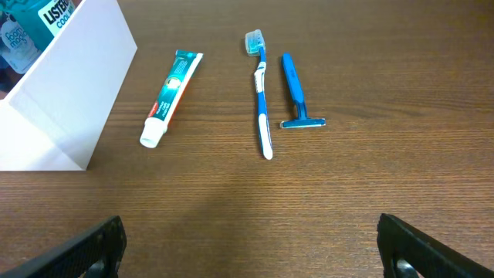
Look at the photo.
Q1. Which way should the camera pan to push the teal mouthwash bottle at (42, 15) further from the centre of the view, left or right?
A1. right

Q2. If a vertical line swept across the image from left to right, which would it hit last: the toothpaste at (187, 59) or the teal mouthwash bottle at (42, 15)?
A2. the toothpaste

